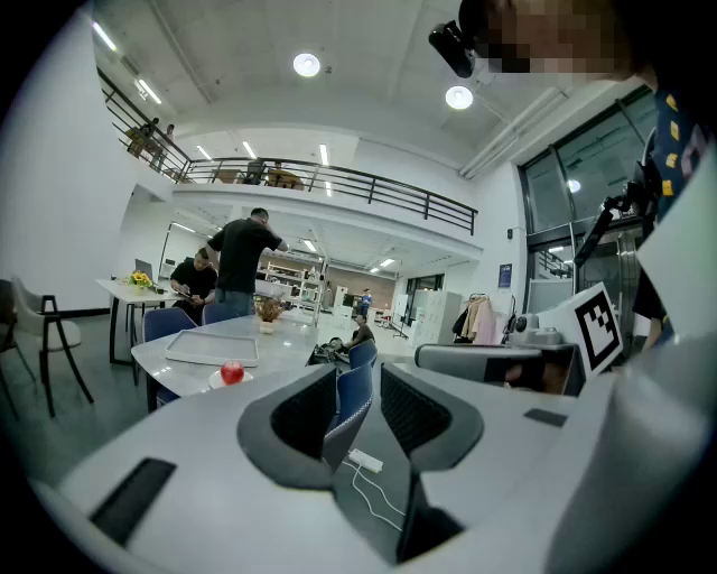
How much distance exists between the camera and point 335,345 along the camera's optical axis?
2.630 m

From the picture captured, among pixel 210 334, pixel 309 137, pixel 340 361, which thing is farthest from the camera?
pixel 309 137

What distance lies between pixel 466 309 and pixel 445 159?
3667 mm

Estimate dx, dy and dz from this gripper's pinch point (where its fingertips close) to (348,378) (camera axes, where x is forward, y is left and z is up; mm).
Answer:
(627, 51, -395)

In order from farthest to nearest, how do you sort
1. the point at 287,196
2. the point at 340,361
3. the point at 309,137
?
the point at 309,137 > the point at 287,196 > the point at 340,361

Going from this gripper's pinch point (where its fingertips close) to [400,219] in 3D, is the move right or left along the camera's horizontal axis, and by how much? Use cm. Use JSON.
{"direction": "right", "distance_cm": 81.3}

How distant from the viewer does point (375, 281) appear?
19.955 feet

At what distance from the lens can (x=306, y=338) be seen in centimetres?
114.9

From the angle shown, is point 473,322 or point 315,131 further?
point 315,131

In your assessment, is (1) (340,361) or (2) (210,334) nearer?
(2) (210,334)

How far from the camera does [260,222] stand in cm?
144.6

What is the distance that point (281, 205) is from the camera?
2938 mm

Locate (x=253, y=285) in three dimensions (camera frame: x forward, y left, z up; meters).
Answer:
(1.404, 0.953, -0.015)

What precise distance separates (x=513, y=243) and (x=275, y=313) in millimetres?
3759

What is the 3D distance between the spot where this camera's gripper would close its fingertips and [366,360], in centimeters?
92.2

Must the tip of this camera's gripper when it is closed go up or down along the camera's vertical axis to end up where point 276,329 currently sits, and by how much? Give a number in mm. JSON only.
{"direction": "down", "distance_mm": 288}

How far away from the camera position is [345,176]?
127.60 inches

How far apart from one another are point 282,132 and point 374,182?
293.2 cm

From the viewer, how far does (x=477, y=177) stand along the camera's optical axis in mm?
3506

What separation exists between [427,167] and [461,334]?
3890 millimetres

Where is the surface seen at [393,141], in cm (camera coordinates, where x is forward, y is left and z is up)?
(332.0, -86.1, 342.0)

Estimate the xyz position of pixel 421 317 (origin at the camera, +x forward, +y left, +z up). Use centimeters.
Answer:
(465.0, -184.0, -98.6)

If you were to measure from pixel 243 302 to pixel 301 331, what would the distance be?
0.588m

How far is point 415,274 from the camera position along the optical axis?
554.0 cm

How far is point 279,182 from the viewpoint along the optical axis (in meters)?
3.311

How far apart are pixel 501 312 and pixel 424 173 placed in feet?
11.377

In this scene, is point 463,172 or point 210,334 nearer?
point 210,334
